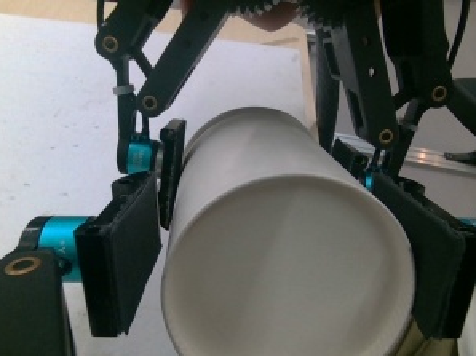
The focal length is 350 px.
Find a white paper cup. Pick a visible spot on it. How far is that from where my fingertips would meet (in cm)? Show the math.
Where the fingertips would meet: at (261, 214), depth ≈ 11.4 cm
White paper cup: at (289, 283), depth ≈ 7.6 cm
Forward = object depth - fingertip depth = 7.6 - 11.4 = -3.8 cm
Right of the fingertips ≈ 0.3 cm
Down from the fingertips ≈ 1.3 cm
Straight-line distance = √(forward² + right² + down²) = √((-3.8)² + 0.3² + 1.3²) = 4.0 cm
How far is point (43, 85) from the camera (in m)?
0.35
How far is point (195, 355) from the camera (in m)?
0.08
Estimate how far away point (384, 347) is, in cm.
7.7
